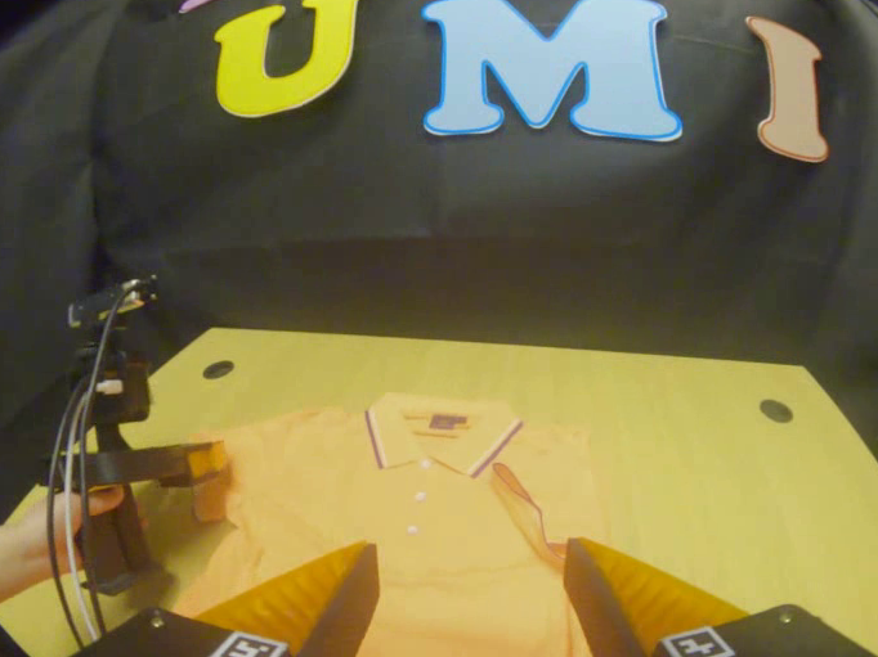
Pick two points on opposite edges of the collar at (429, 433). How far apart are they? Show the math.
Physical span ≈ 15.5 cm
Edge pixels: (368, 429), (508, 440)
Span in the image = sqrt((508 - 368)^2 + (440 - 429)^2) = 140 px
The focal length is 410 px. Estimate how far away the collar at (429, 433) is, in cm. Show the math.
Depth = focal length * physical span / span in the image = 410 * 15.5 / 140 = 45.4 cm
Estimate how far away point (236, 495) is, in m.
0.352
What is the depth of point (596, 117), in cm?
43.0
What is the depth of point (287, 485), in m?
0.363
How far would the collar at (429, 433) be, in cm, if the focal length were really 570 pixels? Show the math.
Depth = focal length * physical span / span in the image = 570 * 15.5 / 140 = 63.1 cm
